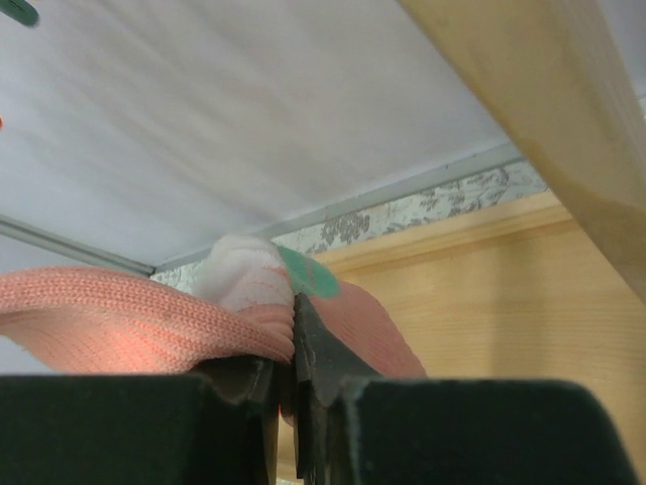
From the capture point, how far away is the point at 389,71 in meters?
0.40

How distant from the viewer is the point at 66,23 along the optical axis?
366 millimetres

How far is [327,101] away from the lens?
0.43 m

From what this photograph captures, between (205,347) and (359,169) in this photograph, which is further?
(359,169)

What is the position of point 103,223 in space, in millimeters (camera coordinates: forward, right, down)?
(747, -391, -33)

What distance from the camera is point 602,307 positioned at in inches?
13.39

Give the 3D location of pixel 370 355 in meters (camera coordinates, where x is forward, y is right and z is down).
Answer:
(0.158, 0.017, 0.041)

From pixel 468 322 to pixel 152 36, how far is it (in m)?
0.38

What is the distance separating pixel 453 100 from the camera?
0.42 meters

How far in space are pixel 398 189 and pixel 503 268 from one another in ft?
0.57

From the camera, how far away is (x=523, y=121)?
0.09 m

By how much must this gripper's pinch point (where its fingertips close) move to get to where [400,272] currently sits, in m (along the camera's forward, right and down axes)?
(0.326, 0.094, 0.012)

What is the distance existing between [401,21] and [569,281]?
0.25 metres

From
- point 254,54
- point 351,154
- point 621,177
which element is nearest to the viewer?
point 621,177

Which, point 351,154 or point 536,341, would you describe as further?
point 351,154

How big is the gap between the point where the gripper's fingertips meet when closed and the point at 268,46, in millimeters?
300

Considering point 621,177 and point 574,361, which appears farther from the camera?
point 574,361

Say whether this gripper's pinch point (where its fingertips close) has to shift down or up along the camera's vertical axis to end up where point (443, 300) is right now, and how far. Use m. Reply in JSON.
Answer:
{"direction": "down", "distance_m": 0.036}

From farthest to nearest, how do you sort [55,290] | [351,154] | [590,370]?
[351,154] → [590,370] → [55,290]

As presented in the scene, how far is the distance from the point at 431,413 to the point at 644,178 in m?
0.10

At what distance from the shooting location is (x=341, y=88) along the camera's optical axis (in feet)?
1.37

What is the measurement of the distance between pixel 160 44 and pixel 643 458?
0.48m

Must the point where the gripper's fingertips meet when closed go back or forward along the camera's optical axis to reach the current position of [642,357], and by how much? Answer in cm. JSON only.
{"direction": "forward", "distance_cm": 16.4}

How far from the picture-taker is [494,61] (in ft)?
0.25

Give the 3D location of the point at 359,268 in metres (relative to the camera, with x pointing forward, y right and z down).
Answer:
(0.493, 0.040, 0.029)

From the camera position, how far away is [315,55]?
0.39m
